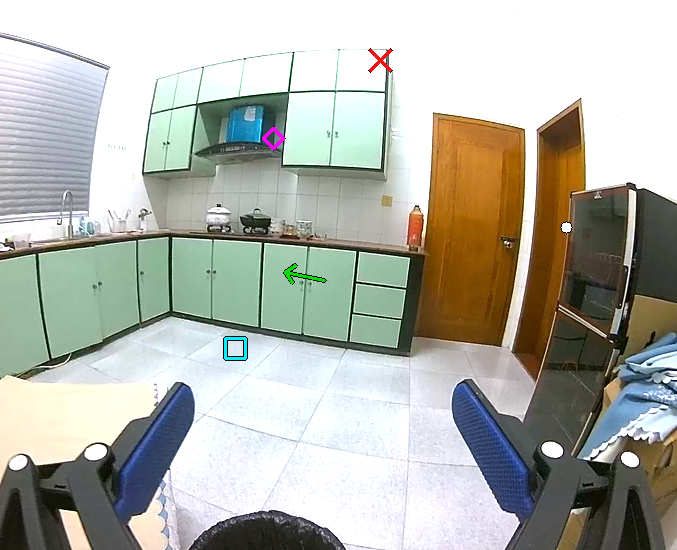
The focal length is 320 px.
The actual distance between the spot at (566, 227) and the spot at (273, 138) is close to 274 cm.
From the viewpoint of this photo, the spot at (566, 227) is 219 cm away.
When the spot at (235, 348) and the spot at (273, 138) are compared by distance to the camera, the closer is the spot at (235, 348).
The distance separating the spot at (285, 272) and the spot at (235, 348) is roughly 69 cm.
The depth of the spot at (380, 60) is 217 cm.
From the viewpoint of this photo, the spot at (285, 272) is 244 cm away.
